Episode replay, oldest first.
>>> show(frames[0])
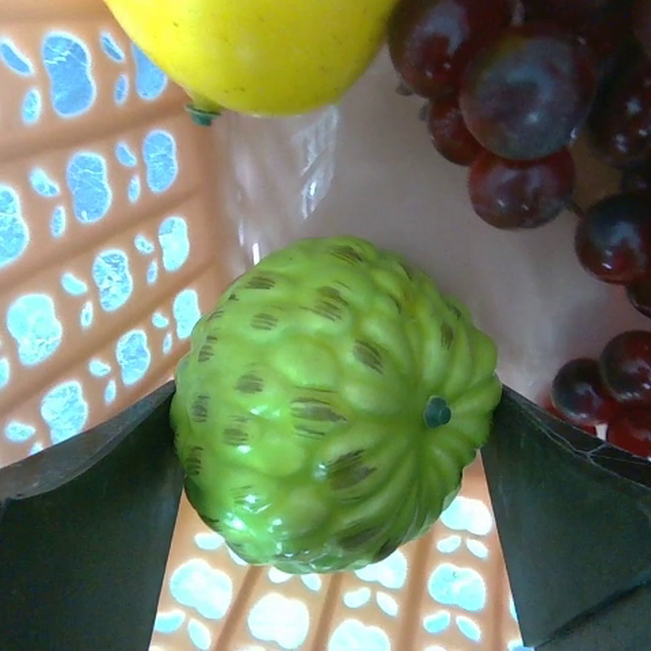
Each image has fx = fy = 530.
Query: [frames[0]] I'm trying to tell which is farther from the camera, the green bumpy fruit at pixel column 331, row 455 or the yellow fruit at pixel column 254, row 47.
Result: The green bumpy fruit.
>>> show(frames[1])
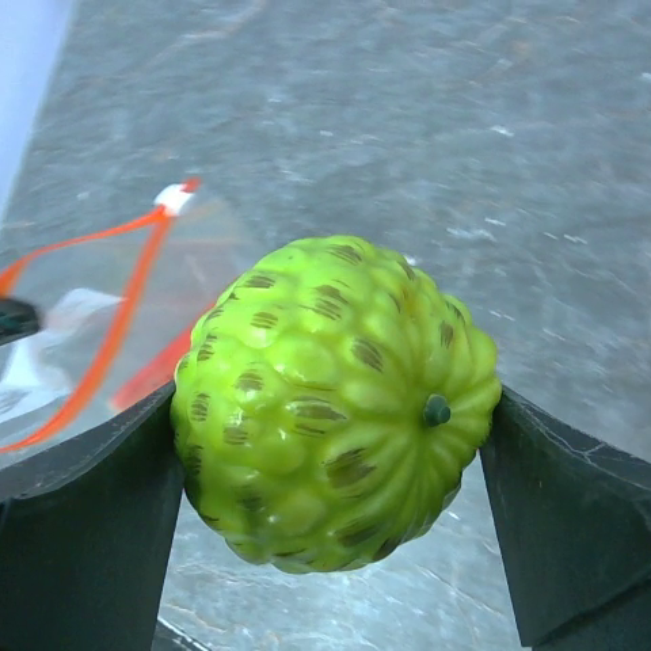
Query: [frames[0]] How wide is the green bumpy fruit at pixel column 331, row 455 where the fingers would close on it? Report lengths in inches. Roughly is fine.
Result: About 3 inches.
